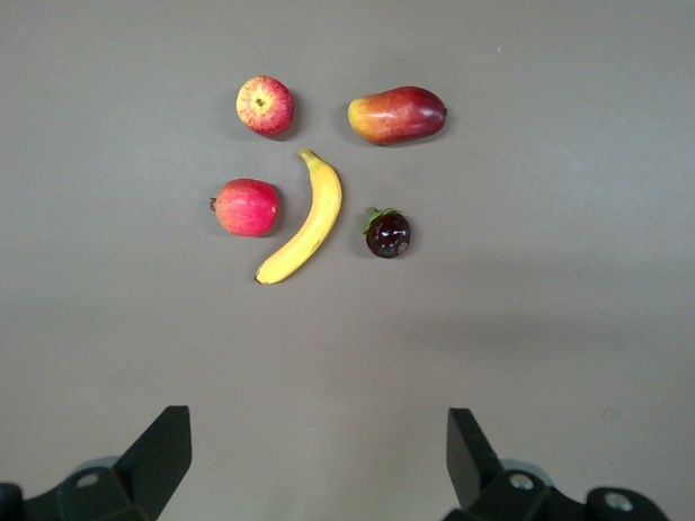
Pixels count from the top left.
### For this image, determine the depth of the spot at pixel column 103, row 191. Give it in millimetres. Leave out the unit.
619

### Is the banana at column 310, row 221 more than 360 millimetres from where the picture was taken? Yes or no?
yes

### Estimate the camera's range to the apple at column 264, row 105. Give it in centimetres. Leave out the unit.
53.4

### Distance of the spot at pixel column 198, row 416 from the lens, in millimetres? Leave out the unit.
660

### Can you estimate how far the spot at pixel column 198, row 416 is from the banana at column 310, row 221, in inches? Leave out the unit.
13.8

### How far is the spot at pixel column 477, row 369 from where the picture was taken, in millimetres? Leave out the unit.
626

